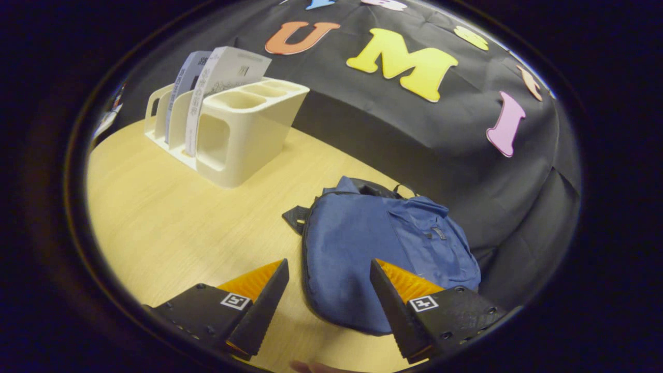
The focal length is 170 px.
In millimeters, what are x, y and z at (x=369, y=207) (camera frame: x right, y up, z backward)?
(71, -11, -293)

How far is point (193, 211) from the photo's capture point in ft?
0.669

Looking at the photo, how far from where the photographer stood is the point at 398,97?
1.429ft

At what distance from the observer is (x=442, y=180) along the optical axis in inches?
21.14

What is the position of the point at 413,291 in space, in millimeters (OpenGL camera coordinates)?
(54, -65, -84)

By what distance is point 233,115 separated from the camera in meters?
0.176

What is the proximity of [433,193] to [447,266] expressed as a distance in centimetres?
43.7

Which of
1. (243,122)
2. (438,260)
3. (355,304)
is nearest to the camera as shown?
(355,304)

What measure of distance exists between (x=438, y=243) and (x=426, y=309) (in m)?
0.287

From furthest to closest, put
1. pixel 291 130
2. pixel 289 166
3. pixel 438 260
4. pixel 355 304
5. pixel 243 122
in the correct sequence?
pixel 291 130 > pixel 289 166 > pixel 438 260 > pixel 243 122 > pixel 355 304

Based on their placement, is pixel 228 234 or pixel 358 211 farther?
pixel 358 211

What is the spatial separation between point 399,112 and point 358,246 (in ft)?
1.689

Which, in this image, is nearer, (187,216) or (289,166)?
(187,216)

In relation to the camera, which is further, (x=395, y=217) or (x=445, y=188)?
(x=445, y=188)

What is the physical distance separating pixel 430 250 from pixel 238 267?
11.90 inches

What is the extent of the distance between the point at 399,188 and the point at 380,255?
0.439 m

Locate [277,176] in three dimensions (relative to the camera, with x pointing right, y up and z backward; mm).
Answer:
(-109, 62, -348)

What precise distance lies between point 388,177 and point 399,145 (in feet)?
0.490

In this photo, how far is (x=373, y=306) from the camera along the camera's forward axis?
0.536 feet

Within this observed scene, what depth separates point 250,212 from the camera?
252mm

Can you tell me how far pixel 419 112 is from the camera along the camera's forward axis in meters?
0.437

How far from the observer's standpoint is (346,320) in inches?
5.76

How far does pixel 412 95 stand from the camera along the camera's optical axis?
41.1 cm
